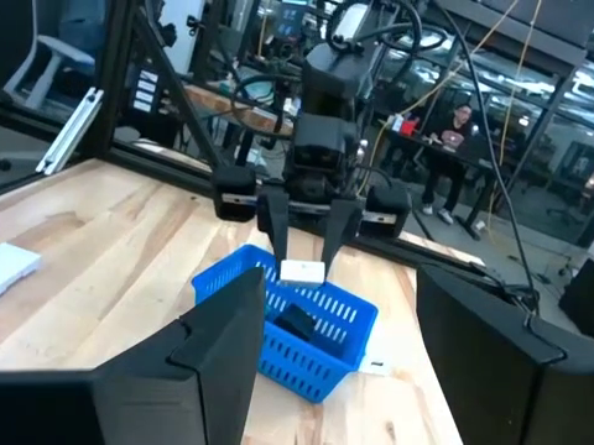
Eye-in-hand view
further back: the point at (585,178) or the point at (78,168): point at (585,178)
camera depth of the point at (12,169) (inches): 21
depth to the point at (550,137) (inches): 174
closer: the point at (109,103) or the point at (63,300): point at (63,300)
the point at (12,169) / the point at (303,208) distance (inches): 16
